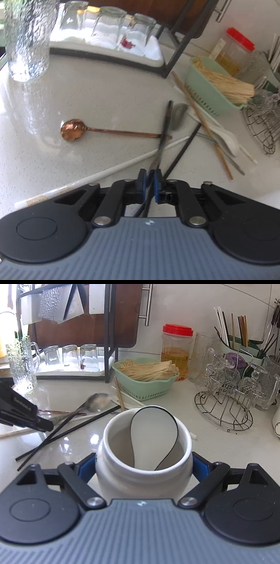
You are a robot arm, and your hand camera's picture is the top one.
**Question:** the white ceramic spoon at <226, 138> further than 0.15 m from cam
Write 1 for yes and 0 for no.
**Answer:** 1

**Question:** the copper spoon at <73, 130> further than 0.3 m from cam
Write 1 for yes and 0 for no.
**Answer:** 0

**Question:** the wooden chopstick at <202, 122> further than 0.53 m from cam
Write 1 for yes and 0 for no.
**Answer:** 0

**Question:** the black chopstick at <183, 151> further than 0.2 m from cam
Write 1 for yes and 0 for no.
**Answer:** 1

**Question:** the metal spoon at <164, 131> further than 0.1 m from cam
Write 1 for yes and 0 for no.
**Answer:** 1

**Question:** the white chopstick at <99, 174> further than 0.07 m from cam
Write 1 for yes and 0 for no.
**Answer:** 1

